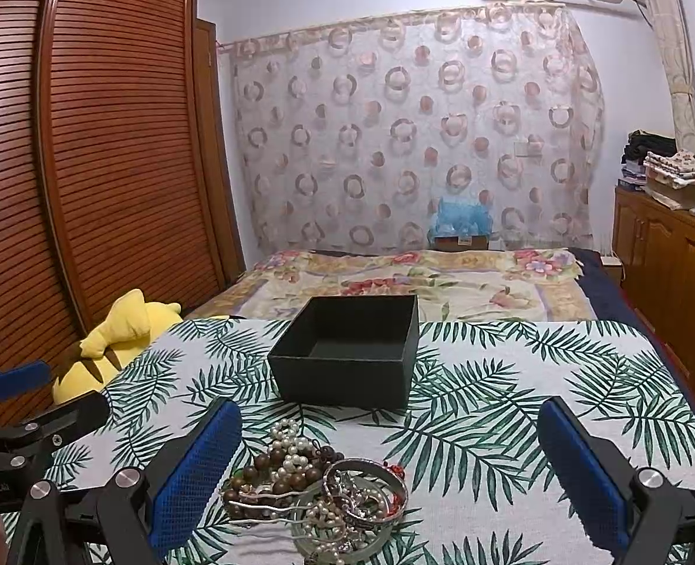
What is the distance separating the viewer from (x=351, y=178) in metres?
2.199

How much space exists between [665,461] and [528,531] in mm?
137

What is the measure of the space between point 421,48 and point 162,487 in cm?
228.5

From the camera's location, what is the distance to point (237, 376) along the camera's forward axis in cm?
40.4

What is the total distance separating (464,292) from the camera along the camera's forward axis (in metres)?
1.180

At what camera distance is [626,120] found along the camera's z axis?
1.525 m

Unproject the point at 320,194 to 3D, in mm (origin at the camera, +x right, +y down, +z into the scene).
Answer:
(-179, -570, 2293)

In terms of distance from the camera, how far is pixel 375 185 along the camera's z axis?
85.78 inches

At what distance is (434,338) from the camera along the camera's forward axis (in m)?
0.419

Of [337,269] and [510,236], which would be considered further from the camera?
[510,236]

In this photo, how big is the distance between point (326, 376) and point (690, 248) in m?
1.582

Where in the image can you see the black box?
(348, 353)

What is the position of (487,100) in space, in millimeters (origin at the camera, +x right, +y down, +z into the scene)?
(779, -1076, 1799)

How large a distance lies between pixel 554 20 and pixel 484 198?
1262 mm

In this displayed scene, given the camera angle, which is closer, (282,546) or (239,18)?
(282,546)

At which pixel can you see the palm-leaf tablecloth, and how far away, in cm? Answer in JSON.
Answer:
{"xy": [510, 403], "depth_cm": 29.4}

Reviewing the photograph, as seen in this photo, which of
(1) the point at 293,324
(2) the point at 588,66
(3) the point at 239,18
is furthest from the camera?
(3) the point at 239,18

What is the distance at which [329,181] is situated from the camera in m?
2.245

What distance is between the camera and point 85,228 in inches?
33.70
